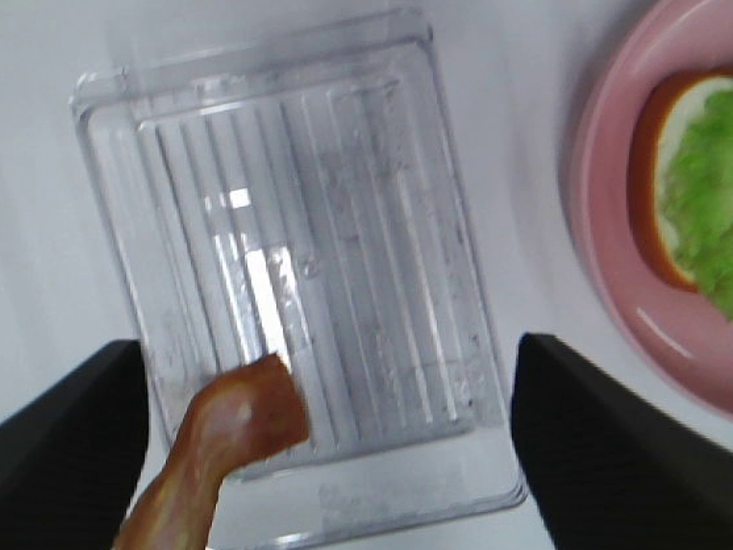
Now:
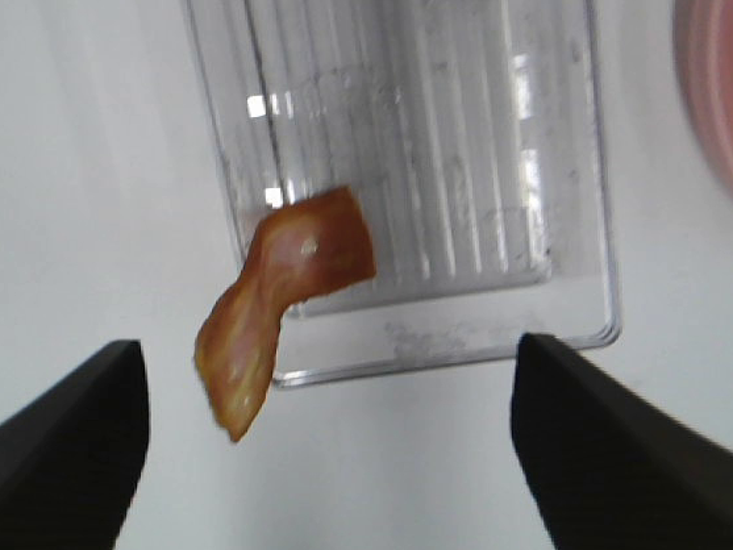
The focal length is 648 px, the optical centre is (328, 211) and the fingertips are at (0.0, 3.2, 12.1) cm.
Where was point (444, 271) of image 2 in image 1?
[372, 429]
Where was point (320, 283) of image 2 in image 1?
[256, 448]
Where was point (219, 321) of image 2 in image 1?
[140, 517]
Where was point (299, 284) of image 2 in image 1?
[236, 451]
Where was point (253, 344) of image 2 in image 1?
[180, 529]
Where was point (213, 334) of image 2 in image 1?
[134, 532]
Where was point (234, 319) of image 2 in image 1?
[157, 511]
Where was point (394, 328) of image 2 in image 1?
[326, 492]
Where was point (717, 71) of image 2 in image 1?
[593, 236]
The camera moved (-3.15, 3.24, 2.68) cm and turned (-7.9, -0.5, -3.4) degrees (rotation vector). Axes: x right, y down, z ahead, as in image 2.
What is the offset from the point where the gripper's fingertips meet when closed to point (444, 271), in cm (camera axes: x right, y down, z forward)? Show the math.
In image 1: (372, 429)
Lens distortion: small
With the camera's turn undone = (372, 429) rotated by (7.9, 0.5, 3.4) degrees = (366, 336)
Disparity in x = 366 − 444 = -78 px
Pixels from centre = 366 − 328 = 38 px
Depth = (focal length × move right − pixels from centre × move ahead) ÷ disparity = (648 × (-3.15) − 38 × 2.68) ÷ (-78) = (-2041.2 − 101.84) ÷ (-78) = -2143.04 ÷ (-78) = 27.5 cm
Right of the camera = (x − centre x) × depth ÷ focal length = (444 − 328) × 27.5 ÷ 648 = 4.9 cm
Down from the camera = (y − centre y) × depth ÷ focal length = (271 − 211) × 27.5 ÷ 648 = 2.5 cm
From the fingertips = (right, down, depth) − fingertips = (4.9, 2.5, 27.5) − (0.0, 3.2, 12.1) = (4.9, -0.7, 15.4) cm
Between the fingers? no
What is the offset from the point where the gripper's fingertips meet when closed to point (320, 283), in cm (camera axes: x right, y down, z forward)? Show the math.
In image 1: (256, 448)
Lens distortion: small
With the camera's turn undone = (256, 448) rotated by (7.9, 0.5, 3.4) degrees = (254, 347)
Disparity in x = 254 − 320 = -66 px
Pixels from centre = 254 − 328 = -74 px
Depth = (focal length × move right − pixels from centre × move ahead) ÷ disparity = (648 × (-3.15) − (-74) × 2.68) ÷ (-66) = (-2041.2 − (-198.32)) ÷ (-66) = -1842.88 ÷ (-66) = 27.9 cm
Right of the camera = (x − centre x) × depth ÷ focal length = (320 − 328) × 27.9 ÷ 648 = -0.3 cm
Down from the camera = (y − centre y) × depth ÷ focal length = (283 − 211) × 27.9 ÷ 648 = 3.1 cm
From the fingertips = (right, down, depth) − fingertips = (-0.3, 3.1, 27.9) − (0.0, 3.2, 12.1) = (-0.3, -0.1, 15.8) cm
Between the fingers? no
